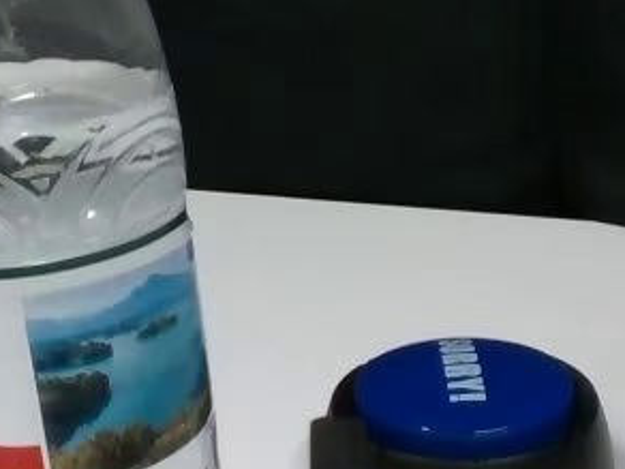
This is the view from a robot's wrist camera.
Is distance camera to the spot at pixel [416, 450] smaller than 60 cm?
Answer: Yes
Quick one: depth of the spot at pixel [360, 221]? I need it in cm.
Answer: Depth: 62 cm.
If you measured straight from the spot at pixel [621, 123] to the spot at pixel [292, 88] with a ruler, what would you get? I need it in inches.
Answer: They're about 6 in apart.
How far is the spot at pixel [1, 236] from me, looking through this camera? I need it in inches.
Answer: I'd estimate 9 in.
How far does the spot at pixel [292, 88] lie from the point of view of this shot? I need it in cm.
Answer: Its depth is about 63 cm.
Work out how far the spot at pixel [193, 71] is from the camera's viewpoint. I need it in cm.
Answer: About 64 cm.
